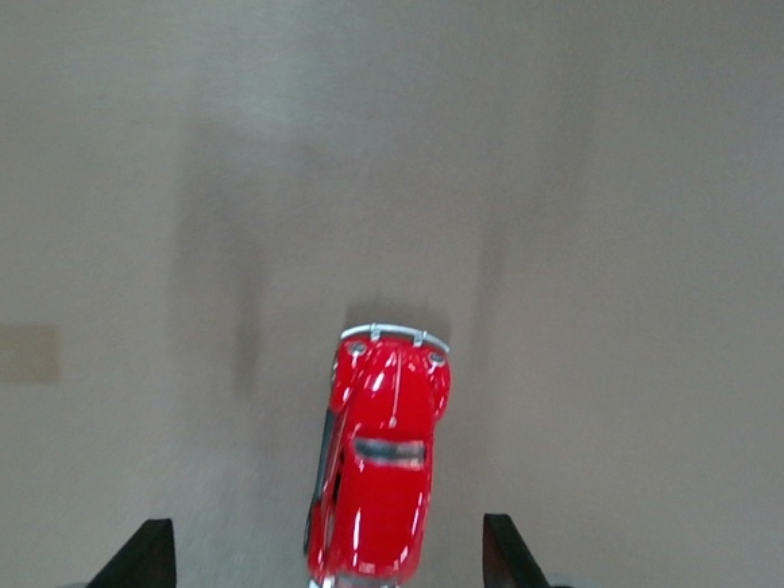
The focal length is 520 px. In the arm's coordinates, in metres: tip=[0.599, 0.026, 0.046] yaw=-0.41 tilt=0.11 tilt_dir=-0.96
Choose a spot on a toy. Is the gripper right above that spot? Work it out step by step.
Toy: at (392, 370)
Going straight down, the gripper lands at: (328, 484)
Offset right in the picture ≈ 0.024 m
Offset up in the picture ≈ 0.042 m
Picture right, in the arm's axes = (cos(yaw), sin(yaw)) = (cos(-0.41), sin(-0.41)) = (0.917, -0.399)
Picture up, in the arm's axes = (-sin(yaw), cos(yaw)) = (0.399, 0.917)
Move = offset right × picture right + offset up × picture up = 0.024 × (0.917, -0.399) + 0.042 × (0.399, 0.917) = (0.039, 0.029) m
New position = tip + move = (0.599, 0.026) + (0.039, 0.029) = (0.638, 0.055) m
Distance to move = √(0.039² + 0.029²) = 0.049 m
Lined up (within 0.02 m)? 0.049 ≥ 0.02, so no
